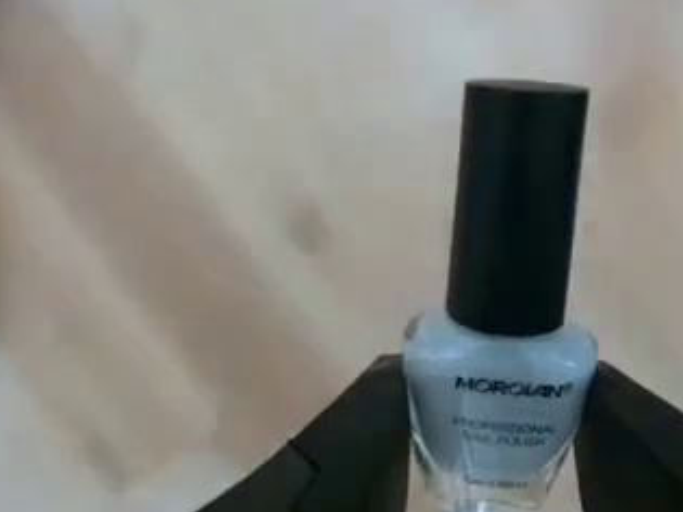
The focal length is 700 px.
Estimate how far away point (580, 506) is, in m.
0.21
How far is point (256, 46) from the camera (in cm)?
20.6
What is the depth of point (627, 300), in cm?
20.4
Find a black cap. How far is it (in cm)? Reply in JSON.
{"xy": [523, 113], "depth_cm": 8.5}
